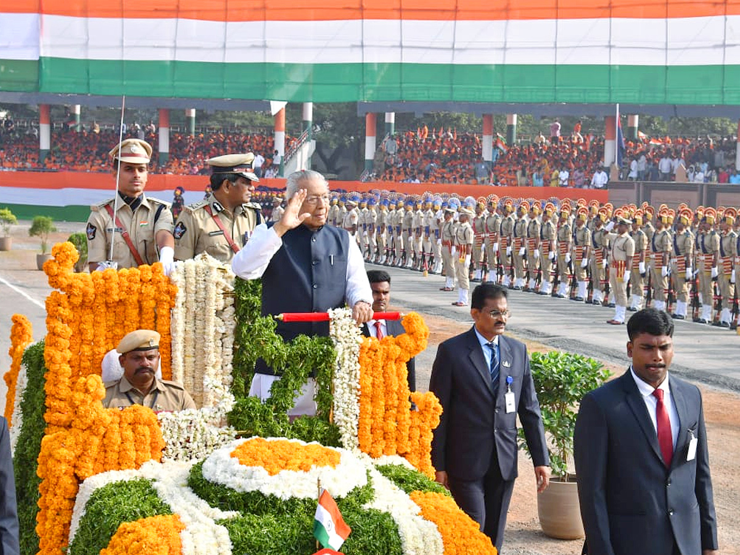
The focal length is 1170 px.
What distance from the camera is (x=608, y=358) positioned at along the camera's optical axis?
52.2ft

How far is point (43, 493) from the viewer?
5188 millimetres

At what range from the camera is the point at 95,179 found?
46812mm

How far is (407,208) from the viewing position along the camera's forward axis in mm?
33281

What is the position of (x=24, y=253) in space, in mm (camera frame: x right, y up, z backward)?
(-9511, 654, -32219)

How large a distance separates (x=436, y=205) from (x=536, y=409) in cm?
2587

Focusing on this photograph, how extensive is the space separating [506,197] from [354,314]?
32.6m

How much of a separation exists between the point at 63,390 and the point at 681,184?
30.9 metres

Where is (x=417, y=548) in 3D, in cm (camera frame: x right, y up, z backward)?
(19, -108, -466)

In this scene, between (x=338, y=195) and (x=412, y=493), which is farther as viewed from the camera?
(x=338, y=195)

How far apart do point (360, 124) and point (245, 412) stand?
51201 mm

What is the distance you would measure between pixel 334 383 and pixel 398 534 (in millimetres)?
1028

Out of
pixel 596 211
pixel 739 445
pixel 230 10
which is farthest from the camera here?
pixel 230 10

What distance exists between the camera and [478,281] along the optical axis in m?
28.1

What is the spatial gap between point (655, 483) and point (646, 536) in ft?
0.68

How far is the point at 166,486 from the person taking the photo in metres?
4.94

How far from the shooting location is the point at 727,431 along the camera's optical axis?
1161cm

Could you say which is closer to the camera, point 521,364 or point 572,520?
point 521,364

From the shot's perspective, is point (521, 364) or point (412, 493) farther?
point (521, 364)

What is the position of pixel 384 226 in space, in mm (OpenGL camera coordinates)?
(418, 1484, -33688)

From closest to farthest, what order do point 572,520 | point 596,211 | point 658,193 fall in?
point 572,520 → point 596,211 → point 658,193

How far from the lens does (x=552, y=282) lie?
2588 centimetres

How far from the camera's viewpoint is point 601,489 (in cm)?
465
